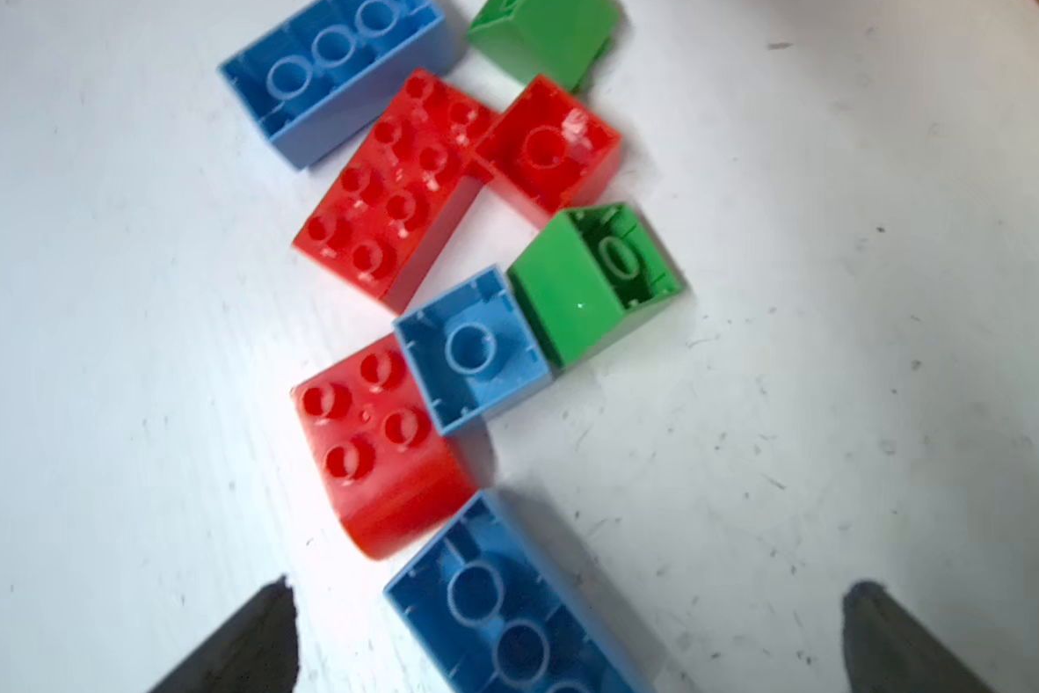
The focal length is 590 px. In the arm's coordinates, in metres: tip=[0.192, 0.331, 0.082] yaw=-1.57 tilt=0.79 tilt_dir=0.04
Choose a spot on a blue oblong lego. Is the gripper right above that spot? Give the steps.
Blue oblong lego: at (523, 650)
Spot straight below the gripper: (574, 557)
Error right in the image ≈ -0.012 m
Error up in the image ≈ -0.017 m
Image right, in the arm's axes = (cos(yaw), sin(yaw)) = (cos(-1.57), sin(-1.57)) = (0.001, -1.000)
Image up, in the arm's axes = (-sin(yaw), cos(yaw)) = (1.000, 0.001)
Move = error right × image right + error up × image up = -0.012 × (0.001, -1.000) + (-0.017) × (1.000, 0.001) = (-0.017, 0.012) m
New position = tip + move = (0.192, 0.331) + (-0.017, 0.012) = (0.175, 0.343) m
Length of the move = √((-0.017)² + 0.012²) = 0.021 m
Lined up (within 0.02 m)? 0.021 ≥ 0.02, so no
